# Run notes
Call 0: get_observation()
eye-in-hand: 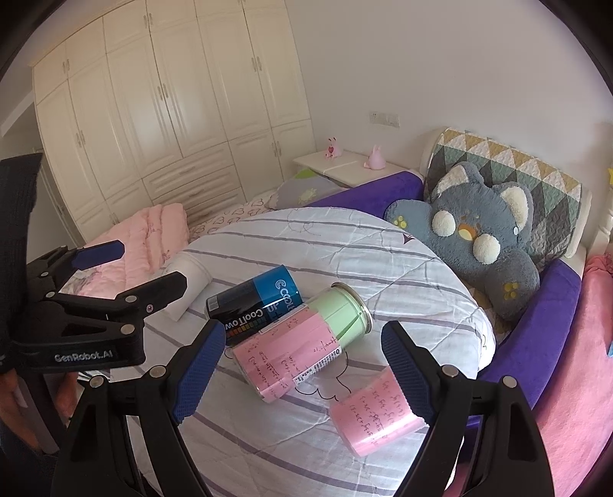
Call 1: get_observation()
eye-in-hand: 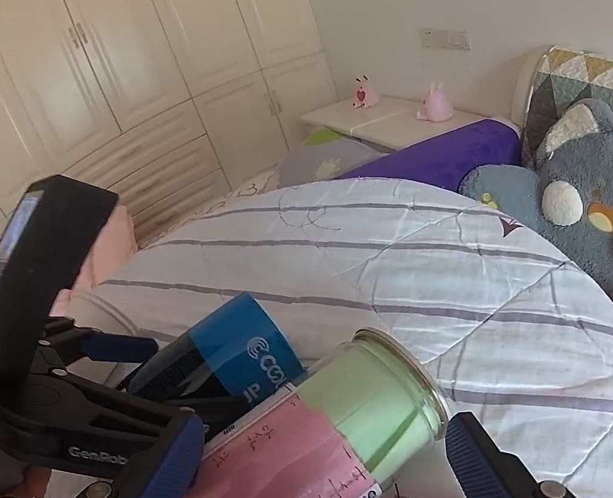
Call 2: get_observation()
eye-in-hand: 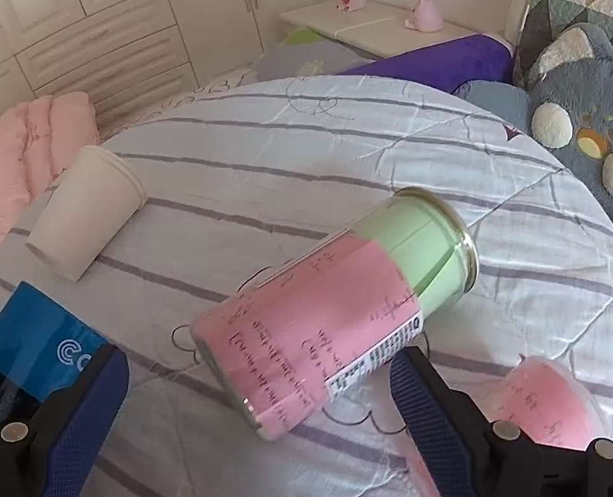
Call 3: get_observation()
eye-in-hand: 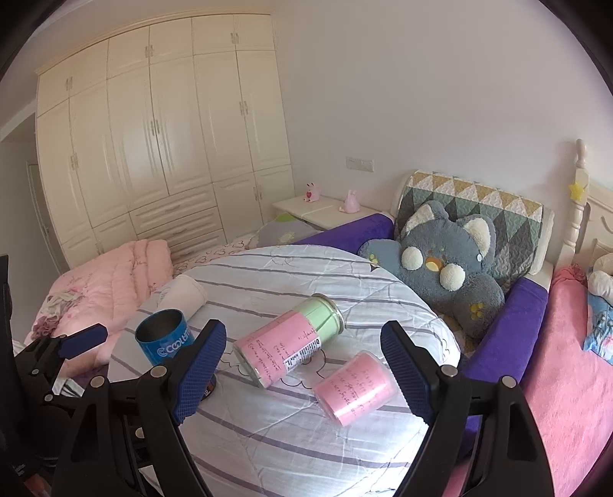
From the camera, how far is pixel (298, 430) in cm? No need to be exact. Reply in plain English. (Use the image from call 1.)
13 centimeters or so.
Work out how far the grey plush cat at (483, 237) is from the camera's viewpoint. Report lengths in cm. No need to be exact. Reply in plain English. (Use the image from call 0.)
Around 56 centimeters.
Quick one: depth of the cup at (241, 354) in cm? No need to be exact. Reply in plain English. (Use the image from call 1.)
18 centimeters.
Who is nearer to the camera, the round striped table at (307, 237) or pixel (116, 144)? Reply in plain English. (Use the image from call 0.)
The round striped table at (307, 237) is nearer.
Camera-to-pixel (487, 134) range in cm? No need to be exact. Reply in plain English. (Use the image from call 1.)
80 centimeters, roughly.
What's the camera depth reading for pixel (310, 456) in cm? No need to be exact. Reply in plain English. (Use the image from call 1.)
Depth: 12 centimeters.
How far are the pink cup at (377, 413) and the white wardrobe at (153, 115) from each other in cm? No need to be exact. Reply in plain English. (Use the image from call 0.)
About 213 centimeters, straight-line.
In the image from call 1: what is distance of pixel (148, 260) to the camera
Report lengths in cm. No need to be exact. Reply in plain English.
42 centimeters or so.
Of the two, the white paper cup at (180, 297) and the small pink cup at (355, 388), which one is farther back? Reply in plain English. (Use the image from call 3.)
That's the white paper cup.
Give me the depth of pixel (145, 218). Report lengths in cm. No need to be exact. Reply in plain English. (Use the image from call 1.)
192 centimeters from the camera.
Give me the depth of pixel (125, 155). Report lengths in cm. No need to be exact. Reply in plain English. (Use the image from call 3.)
Depth: 139 centimeters.
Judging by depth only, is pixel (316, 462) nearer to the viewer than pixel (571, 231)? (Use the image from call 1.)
yes
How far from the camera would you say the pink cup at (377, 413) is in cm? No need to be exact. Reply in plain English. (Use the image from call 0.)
Approximately 14 centimeters.
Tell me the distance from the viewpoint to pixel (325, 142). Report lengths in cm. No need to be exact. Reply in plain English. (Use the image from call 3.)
It's about 165 centimeters away.
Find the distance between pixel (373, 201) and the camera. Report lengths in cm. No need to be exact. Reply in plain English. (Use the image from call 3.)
About 147 centimeters.
